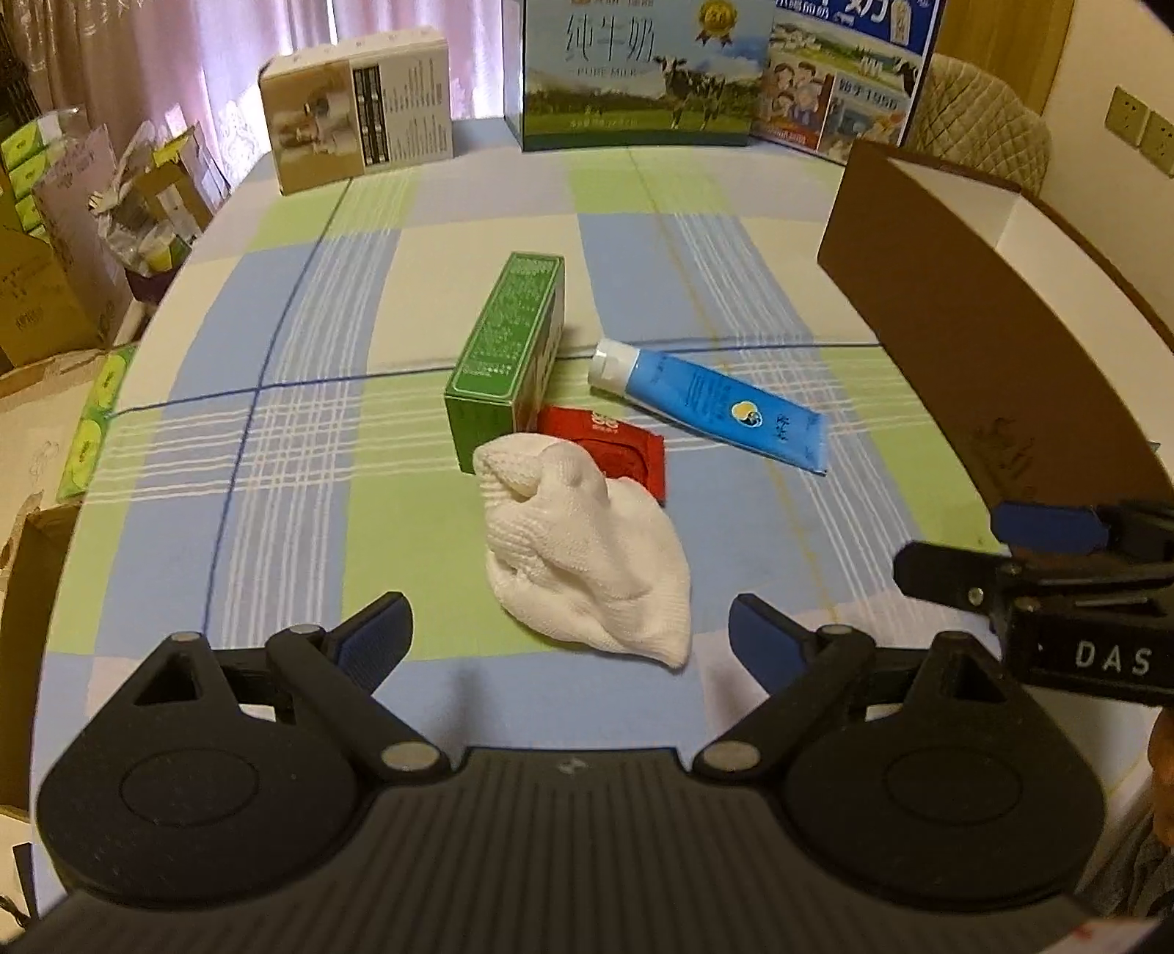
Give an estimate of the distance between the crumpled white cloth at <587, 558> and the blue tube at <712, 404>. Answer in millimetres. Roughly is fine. My estimate is 135 mm.
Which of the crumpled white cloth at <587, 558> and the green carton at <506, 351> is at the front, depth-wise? The crumpled white cloth, by the look of it.
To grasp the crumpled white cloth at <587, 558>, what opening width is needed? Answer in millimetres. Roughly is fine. I'd put it at 84 mm.
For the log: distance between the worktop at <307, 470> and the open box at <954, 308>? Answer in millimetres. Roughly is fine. Approximately 375 mm.
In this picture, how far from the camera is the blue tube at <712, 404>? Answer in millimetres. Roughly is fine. About 282 mm.
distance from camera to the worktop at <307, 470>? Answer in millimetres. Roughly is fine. 256 mm.
